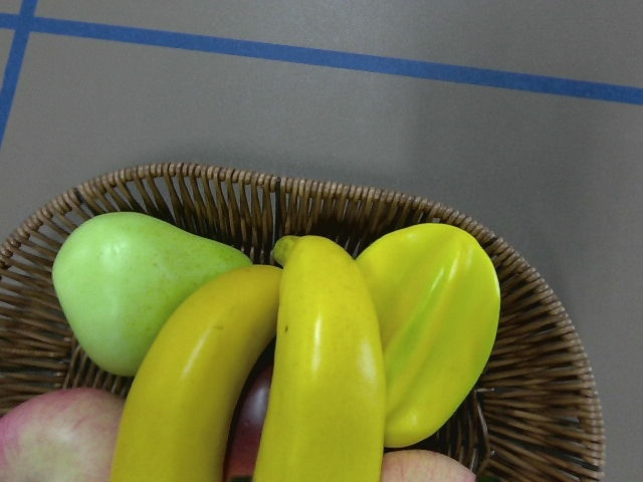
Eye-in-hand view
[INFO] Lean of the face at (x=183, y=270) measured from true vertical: 61°
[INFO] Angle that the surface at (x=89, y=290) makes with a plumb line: 80°
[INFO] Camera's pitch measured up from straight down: 7°
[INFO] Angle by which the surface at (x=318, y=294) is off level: 37°
